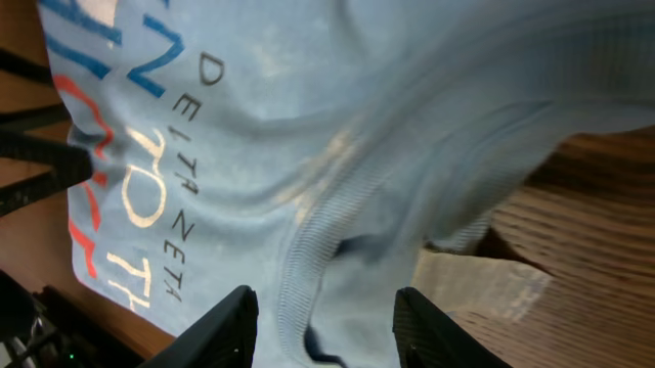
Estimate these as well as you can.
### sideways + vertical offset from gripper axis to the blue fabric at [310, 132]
left by 0.006 m; up by 0.033 m

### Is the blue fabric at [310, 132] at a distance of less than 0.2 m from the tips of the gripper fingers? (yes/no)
yes

